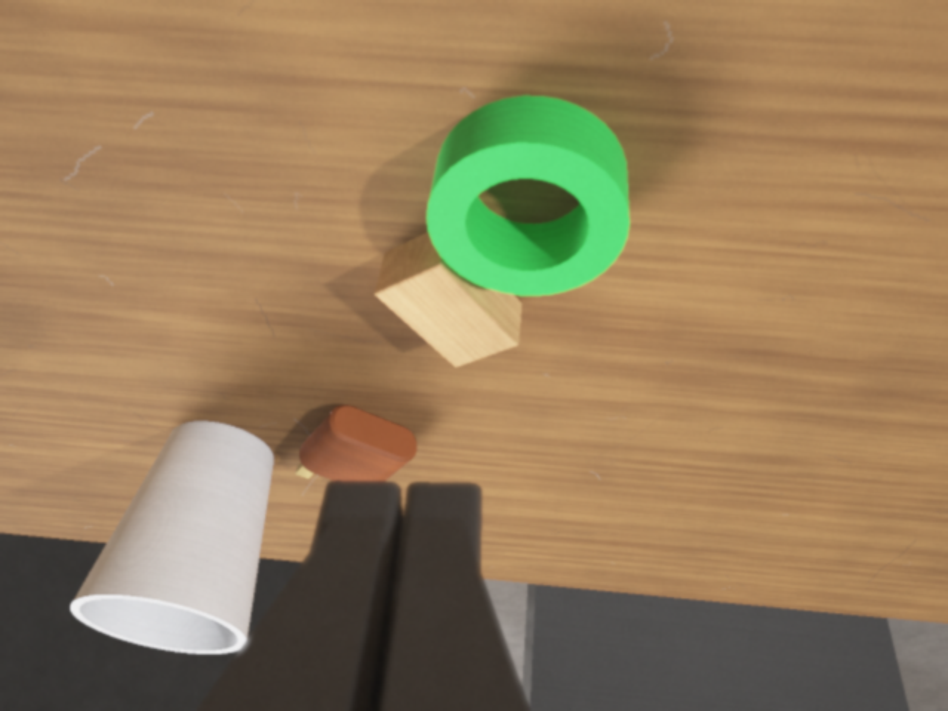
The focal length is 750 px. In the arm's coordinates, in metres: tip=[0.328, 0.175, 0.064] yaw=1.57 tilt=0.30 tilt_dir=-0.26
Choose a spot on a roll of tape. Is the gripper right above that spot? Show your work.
Roll of tape: at (538, 151)
Where the gripper would land: (487, 29)
Gap right in the image ≈ 0.013 m
Gap up in the image ≈ -0.019 m
Image right, in the arm's axes = (cos(yaw), sin(yaw)) = (cos(1.57), sin(1.57)) = (0.001, 1.000)
Image up, in the arm's axes = (-sin(yaw), cos(yaw)) = (-1.000, 0.001)
Move = gap right × image right + gap up × image up = 0.013 × (0.001, 1.000) + (-0.019) × (-1.000, 0.001) = (0.019, 0.013) m
Target = tip + move = (0.328, 0.175) + (0.019, 0.013) = (0.347, 0.188) m
Length of the move = √(0.019² + 0.013²) = 0.023 m
Lined up (within 0.02 m)? 0.023 ≥ 0.02, so no
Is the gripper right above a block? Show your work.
Block: at (446, 304)
Where the gripper would land: (487, 29)
Gap right in the image ≈ -0.010 m
Gap up in the image ≈ -0.076 m
Image right, in the arm's axes = (cos(yaw), sin(yaw)) = (cos(1.57), sin(1.57)) = (0.001, 1.000)
Image up, in the arm's axes = (-sin(yaw), cos(yaw)) = (-1.000, 0.001)
Move = gap right × image right + gap up × image up = -0.010 × (0.001, 1.000) + (-0.076) × (-1.000, 0.001) = (0.076, -0.010) m
Target = tip + move = (0.328, 0.175) + (0.076, -0.010) = (0.404, 0.165) m
Length of the move = √(0.076² + (-0.010)²) = 0.077 m
Lined up (within 0.02 m)? 0.077 ≥ 0.02, so no
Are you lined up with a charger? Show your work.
Charger: at (356, 446)
Where the gripper would land: (487, 29)
Gap right in the image ≈ -0.050 m
Gap up in the image ≈ -0.166 m
Image right, in the arm's axes = (cos(yaw), sin(yaw)) = (cos(1.57), sin(1.57)) = (0.001, 1.000)
Image up, in the arm's axes = (-sin(yaw), cos(yaw)) = (-1.000, 0.001)
Move = gap right × image right + gap up × image up = -0.050 × (0.001, 1.000) + (-0.166) × (-1.000, 0.001) = (0.166, -0.050) m
Target = tip + move = (0.328, 0.175) + (0.166, -0.050) = (0.494, 0.125) m
Length of the move = √(0.166² + (-0.050)²) = 0.173 m
Lined up (within 0.02 m)? 0.173 ≥ 0.02, so no
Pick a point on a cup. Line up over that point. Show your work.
Cup: at (185, 545)
Where the gripper would land: (487, 29)
Gap right in the image ≈ -0.109 m
Gap up in the image ≈ -0.179 m
Image right, in the arm's axes = (cos(yaw), sin(yaw)) = (cos(1.57), sin(1.57)) = (0.001, 1.000)
Image up, in the arm's axes = (-sin(yaw), cos(yaw)) = (-1.000, 0.001)
Move = gap right × image right + gap up × image up = -0.109 × (0.001, 1.000) + (-0.179) × (-1.000, 0.001) = (0.179, -0.109) m
Target = tip + move = (0.328, 0.175) + (0.179, -0.109) = (0.507, 0.066) m
Length of the move = √(0.179² + (-0.109)²) = 0.210 m
Lined up already (within 0.02 m)? 0.210 ≥ 0.02, so no
